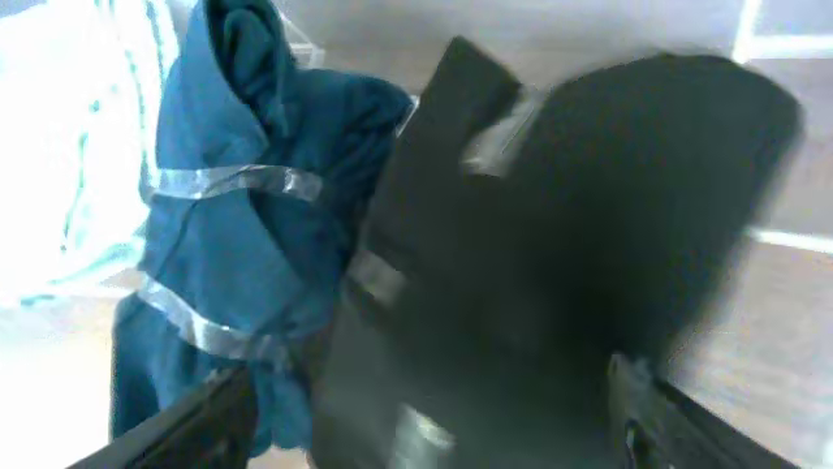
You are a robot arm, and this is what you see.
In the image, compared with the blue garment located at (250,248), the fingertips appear lower.
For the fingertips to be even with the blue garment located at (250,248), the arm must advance 8.7 cm.
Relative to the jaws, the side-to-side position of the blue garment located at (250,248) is 6.9 cm left.
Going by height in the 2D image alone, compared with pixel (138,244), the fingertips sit lower.
